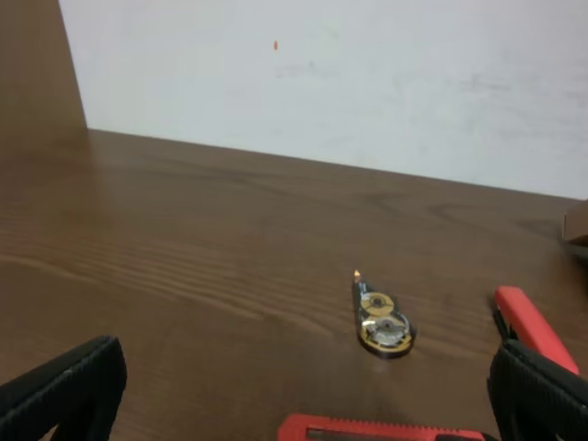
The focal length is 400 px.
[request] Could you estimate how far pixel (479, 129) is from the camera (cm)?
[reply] 54.2 cm.
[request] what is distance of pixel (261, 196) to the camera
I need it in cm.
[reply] 52.6 cm.
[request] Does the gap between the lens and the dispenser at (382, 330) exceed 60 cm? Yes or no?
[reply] No.
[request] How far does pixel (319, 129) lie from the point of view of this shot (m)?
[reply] 0.606 m.
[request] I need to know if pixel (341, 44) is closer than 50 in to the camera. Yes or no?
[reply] Yes.
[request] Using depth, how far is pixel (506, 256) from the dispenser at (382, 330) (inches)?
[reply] 8.0 in.
